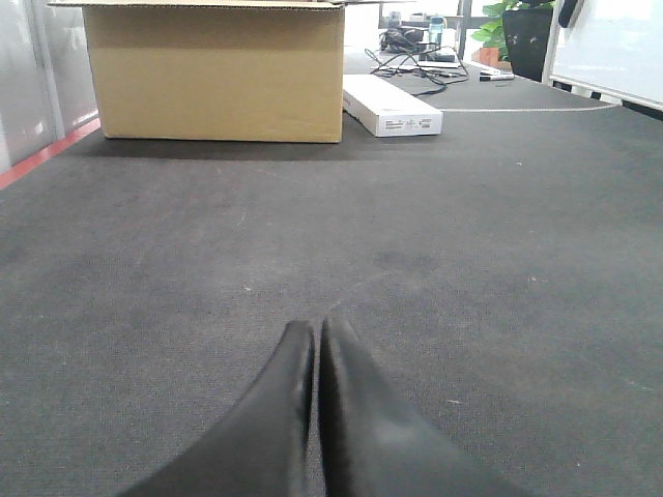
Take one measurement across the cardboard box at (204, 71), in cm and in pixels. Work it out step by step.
Actual span ≈ 44.8 cm
Edge pixels: (91, 71), (342, 71)
Span in the image = 342 - 91 = 251 px
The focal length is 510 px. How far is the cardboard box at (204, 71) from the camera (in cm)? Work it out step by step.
Depth = focal length × actual span / span in the image = 510 × 44.8 / 251 = 91.0 cm
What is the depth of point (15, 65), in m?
0.918
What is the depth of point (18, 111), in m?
0.923
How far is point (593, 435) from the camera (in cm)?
32.2
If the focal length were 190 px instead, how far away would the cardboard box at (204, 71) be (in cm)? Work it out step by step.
Depth = focal length × actual span / span in the image = 190 × 44.8 / 251 = 33.9 cm
